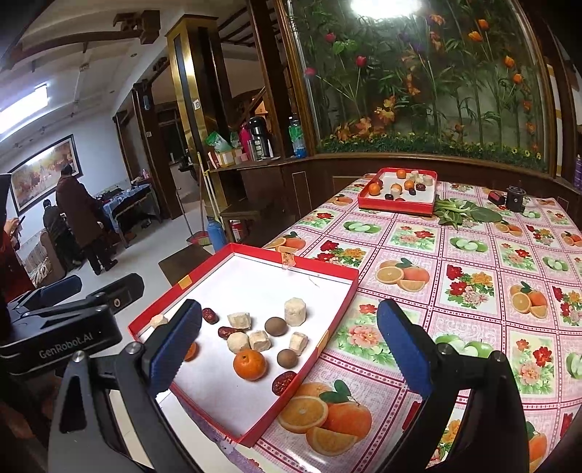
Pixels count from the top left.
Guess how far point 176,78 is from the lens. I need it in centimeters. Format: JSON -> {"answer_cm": 166}
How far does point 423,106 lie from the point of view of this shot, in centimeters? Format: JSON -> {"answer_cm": 98}
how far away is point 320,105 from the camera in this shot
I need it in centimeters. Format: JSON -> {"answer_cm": 135}
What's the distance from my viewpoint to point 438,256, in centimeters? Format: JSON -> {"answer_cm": 33}
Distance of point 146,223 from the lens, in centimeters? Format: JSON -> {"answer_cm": 343}
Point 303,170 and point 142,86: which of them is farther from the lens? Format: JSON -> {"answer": "point 142,86"}
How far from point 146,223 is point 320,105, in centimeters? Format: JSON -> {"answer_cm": 351}
